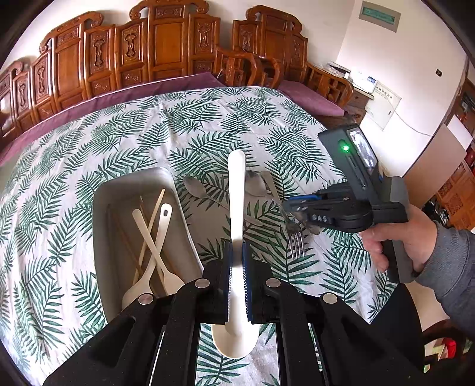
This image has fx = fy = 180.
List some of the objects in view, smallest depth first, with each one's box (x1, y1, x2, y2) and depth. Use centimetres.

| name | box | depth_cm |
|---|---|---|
| wooden chopstick | [111, 211, 144, 275] | 22.7 |
| gray metal tray | [93, 167, 203, 322] | 24.1 |
| metal spoon | [183, 176, 264, 227] | 30.3 |
| metal spoon | [245, 170, 320, 235] | 32.5 |
| carved wooden armchair | [213, 47, 284, 88] | 82.8 |
| purple seat cushion | [278, 80, 344, 117] | 93.0 |
| wooden side cabinet | [343, 87, 374, 125] | 124.3 |

